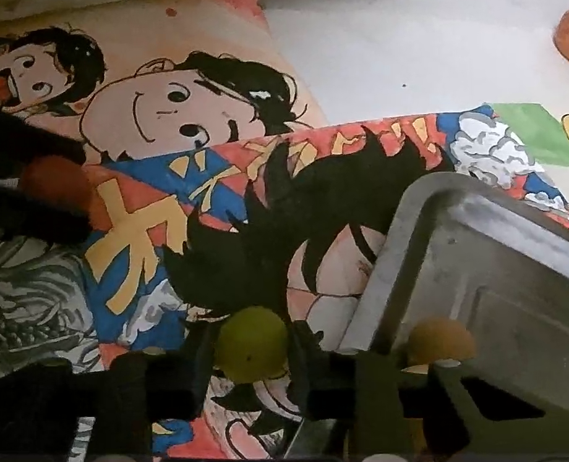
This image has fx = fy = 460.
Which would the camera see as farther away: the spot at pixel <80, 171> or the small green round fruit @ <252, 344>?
The spot at pixel <80, 171>.

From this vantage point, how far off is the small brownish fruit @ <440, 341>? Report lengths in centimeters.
~16.6 centimeters.

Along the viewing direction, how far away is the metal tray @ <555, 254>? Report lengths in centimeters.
~21.9 centimeters.

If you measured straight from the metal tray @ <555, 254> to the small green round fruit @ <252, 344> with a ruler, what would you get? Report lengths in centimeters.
~17.6 centimeters.

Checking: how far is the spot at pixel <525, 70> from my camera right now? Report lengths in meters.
~0.337 meters.

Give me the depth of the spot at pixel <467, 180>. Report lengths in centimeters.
~22.8 centimeters.

